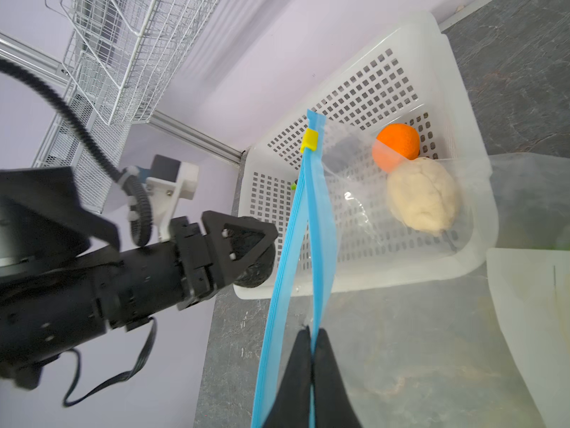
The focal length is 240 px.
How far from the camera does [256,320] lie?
0.495m

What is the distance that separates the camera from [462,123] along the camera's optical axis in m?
0.174

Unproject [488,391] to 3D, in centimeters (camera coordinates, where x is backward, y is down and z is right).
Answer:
(-20.2, 14.9, 18.4)

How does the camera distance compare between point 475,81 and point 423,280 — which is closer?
point 423,280

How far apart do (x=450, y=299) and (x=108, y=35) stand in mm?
641

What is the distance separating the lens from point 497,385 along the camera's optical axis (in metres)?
0.198

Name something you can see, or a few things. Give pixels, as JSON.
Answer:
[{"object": "yellow slider", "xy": [310, 140]}, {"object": "blue zipper", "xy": [320, 223]}]

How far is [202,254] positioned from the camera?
8.52 inches

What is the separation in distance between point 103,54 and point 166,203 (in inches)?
16.33

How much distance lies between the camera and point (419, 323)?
25.9 centimetres

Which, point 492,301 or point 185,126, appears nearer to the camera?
point 492,301

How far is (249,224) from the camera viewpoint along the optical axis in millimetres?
257

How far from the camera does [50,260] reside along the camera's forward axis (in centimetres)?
17.5

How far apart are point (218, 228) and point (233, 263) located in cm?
3.3

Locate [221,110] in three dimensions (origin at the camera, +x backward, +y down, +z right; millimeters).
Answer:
(-628, -250, -159)

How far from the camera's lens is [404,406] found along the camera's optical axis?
0.828ft

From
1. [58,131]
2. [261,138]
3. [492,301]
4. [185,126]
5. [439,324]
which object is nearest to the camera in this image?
[492,301]

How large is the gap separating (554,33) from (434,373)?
13.95 inches
